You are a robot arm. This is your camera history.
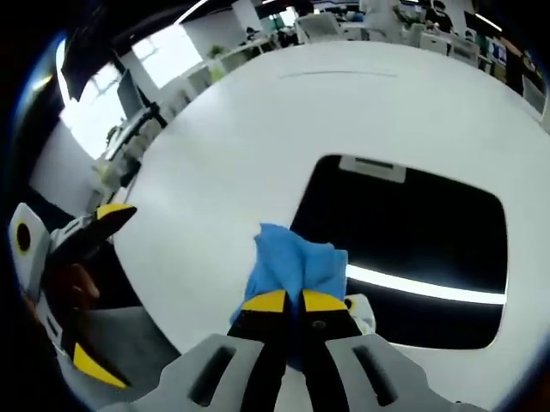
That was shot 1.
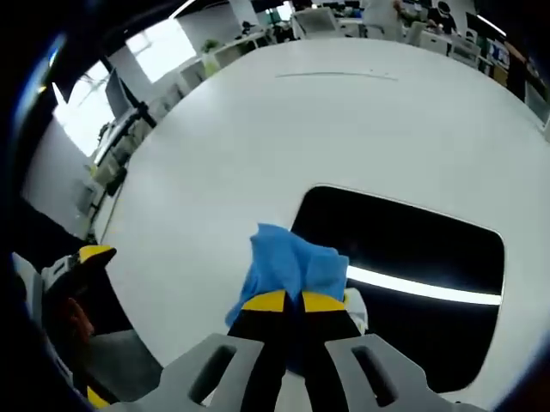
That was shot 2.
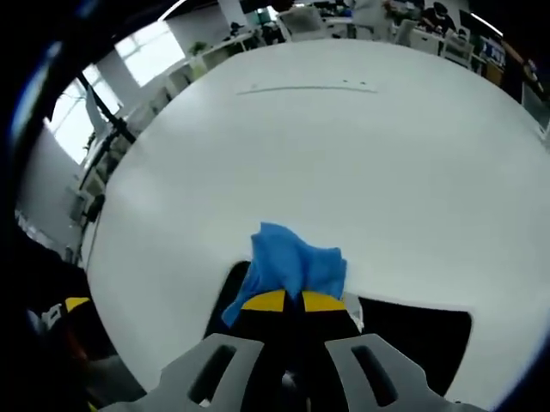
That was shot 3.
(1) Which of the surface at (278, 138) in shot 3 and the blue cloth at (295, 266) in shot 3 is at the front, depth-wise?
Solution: the blue cloth at (295, 266) in shot 3
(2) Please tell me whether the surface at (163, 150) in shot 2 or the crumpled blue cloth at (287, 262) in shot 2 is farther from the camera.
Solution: the surface at (163, 150) in shot 2
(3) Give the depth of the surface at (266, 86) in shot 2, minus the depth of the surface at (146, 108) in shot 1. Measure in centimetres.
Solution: -16.9 centimeters
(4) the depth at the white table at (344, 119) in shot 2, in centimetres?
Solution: 21.5 centimeters
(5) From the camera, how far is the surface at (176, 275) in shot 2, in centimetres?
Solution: 17.2 centimeters
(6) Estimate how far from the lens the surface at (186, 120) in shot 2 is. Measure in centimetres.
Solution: 38.2 centimeters
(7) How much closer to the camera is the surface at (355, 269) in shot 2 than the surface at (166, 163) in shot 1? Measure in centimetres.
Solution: 21.1 centimeters
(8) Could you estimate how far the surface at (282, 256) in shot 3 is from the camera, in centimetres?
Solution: 11.9 centimeters
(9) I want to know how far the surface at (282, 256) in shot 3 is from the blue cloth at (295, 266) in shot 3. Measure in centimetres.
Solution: 1.2 centimeters
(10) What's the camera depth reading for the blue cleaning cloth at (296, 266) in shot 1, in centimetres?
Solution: 11.4 centimeters
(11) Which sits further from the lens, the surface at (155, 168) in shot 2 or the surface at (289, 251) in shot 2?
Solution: the surface at (155, 168) in shot 2
